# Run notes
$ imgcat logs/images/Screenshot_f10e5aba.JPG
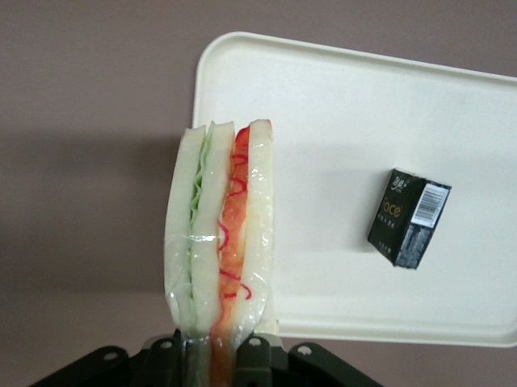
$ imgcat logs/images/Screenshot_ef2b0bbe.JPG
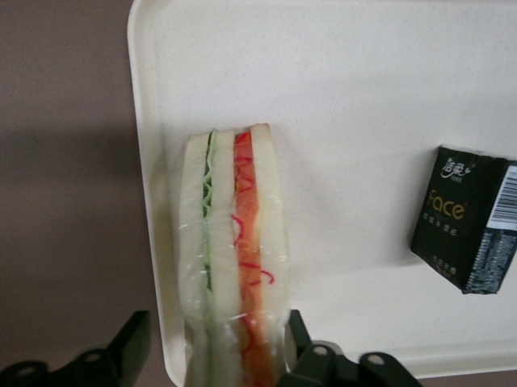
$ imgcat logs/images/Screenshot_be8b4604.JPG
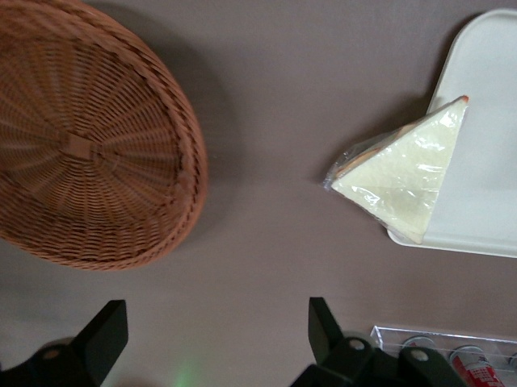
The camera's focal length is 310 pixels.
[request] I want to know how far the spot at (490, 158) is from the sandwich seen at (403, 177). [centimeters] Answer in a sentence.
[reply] The distance separating the spot at (490, 158) and the sandwich seen at (403, 177) is roughly 12.6 centimetres.
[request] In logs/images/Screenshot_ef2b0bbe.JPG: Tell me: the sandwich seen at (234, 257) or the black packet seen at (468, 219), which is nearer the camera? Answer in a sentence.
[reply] Of the sandwich seen at (234, 257) and the black packet seen at (468, 219), the shallower in depth is the sandwich.
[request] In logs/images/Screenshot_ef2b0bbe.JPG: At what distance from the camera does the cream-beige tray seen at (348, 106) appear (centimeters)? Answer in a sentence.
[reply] The z-distance from the camera to the cream-beige tray seen at (348, 106) is 18.7 centimetres.
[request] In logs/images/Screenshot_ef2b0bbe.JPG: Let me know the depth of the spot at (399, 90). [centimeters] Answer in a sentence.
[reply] Measured from the camera, the spot at (399, 90) is 18.8 centimetres away.
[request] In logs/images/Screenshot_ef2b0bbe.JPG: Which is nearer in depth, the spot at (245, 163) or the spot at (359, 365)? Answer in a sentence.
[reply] Checking the spot at (245, 163) against the spot at (359, 365), the one with less depth is the spot at (359, 365).
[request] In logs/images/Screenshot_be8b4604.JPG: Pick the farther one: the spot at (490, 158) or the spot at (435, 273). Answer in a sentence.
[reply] Seen from the camera, of the spot at (490, 158) and the spot at (435, 273) the further one is the spot at (435, 273).
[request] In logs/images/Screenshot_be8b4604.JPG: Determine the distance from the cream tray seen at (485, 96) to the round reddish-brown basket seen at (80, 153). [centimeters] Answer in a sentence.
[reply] The estimated distance from the round reddish-brown basket seen at (80, 153) to the cream tray seen at (485, 96) is 44.3 centimetres.
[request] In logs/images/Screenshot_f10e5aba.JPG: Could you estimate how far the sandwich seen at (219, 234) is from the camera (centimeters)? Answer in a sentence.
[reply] The distance from the camera to the sandwich seen at (219, 234) comes out to 14.5 centimetres.
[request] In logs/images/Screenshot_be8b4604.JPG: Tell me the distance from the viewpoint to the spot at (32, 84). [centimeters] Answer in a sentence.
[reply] From the lens, the spot at (32, 84) is about 31.9 centimetres away.
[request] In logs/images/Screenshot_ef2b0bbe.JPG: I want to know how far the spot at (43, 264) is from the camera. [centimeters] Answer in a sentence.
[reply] The spot at (43, 264) appears at a camera distance of 19.6 centimetres.
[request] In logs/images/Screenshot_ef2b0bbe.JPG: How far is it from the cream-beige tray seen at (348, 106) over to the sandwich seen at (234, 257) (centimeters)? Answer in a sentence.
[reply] A straight line from the cream-beige tray seen at (348, 106) to the sandwich seen at (234, 257) would be 11.9 centimetres long.
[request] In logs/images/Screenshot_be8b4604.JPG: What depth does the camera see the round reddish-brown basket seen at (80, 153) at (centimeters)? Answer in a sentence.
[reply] From where the picture was taken, the round reddish-brown basket seen at (80, 153) is about 35.3 centimetres away.
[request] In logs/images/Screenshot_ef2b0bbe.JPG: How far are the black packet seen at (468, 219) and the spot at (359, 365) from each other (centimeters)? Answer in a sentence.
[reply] A straight line from the black packet seen at (468, 219) to the spot at (359, 365) would be 11.3 centimetres long.
